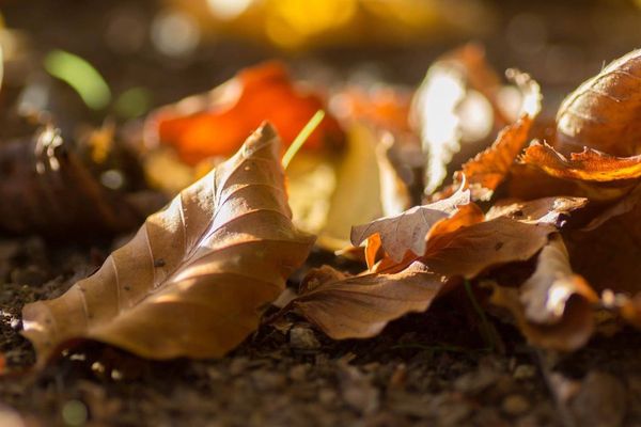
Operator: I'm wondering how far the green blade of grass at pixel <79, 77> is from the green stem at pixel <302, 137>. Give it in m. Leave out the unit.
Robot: 0.193
